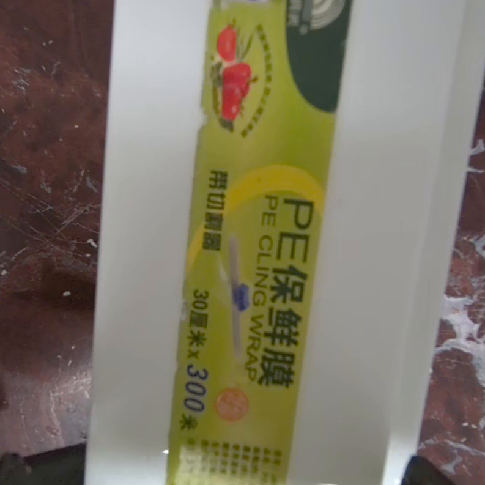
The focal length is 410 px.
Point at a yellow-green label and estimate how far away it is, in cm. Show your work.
Position in the image: (279, 19)
Opposite edges: (189, 244), (317, 257)
Apparent size = √((317 - 189)² + (257 - 244)²) = 129 px
Physical size ≈ 2.8 cm
Depth = focal length × physical size / apparent size = 410 × 2.8 / 129 = 8.9 cm
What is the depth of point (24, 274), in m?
0.19
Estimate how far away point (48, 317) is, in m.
0.19
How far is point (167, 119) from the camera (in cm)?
8.9
